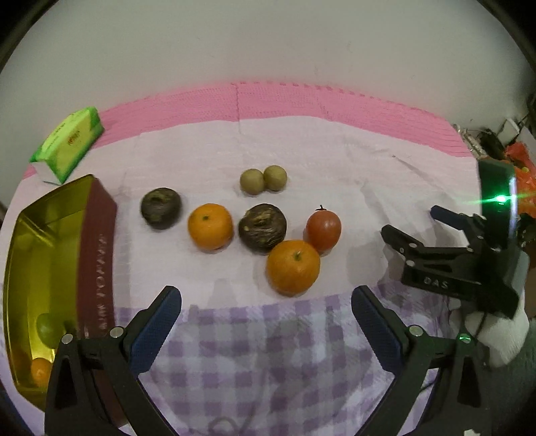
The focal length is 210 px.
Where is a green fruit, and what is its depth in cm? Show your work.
Position in the image: (274, 174)
Edge pixels: (275, 165), (275, 191)
Size in pixels = 191 - 165 = 26 px
Physical size ~ 2.5 cm
Distance = focal length * physical size / size in pixels = 210 * 2.5 / 26 = 20.2 cm
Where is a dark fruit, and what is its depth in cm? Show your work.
Position in the image: (263, 226)
Edge pixels: (243, 242), (281, 212)
Size in pixels = sqrt((281 - 243)**2 + (242 - 212)**2) = 48 px
Physical size ~ 4.0 cm
Distance = focal length * physical size / size in pixels = 210 * 4.0 / 48 = 17.5 cm
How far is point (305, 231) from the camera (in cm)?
18.7
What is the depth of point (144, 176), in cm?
21.0
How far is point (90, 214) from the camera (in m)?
0.133
